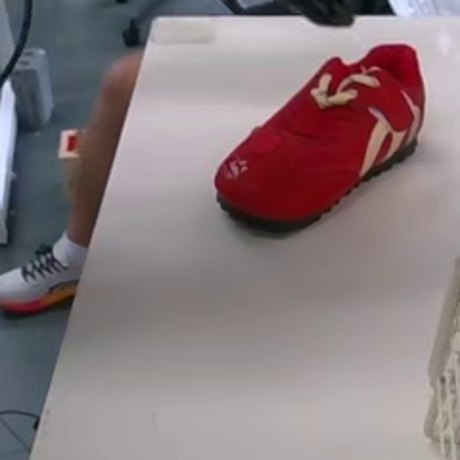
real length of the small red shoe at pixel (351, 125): 14.9 cm
